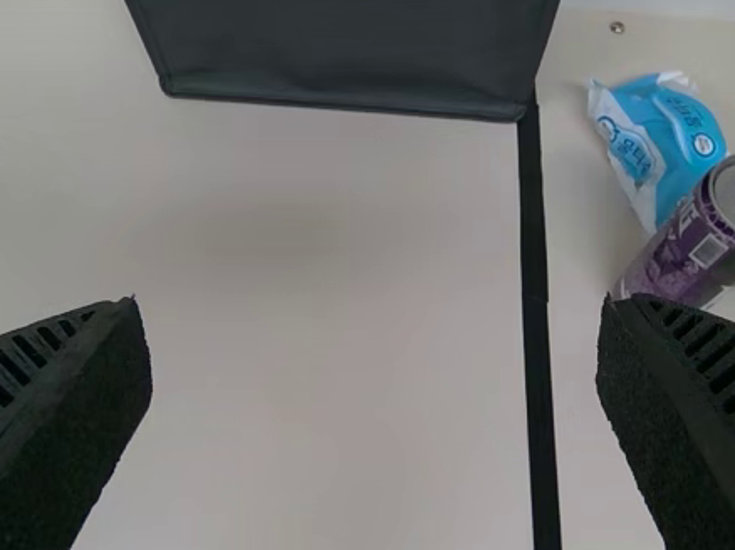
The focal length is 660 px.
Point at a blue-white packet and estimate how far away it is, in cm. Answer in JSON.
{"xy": [663, 138], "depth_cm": 46.9}
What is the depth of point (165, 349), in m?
0.44
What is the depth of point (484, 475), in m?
0.42
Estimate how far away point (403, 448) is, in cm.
42.3
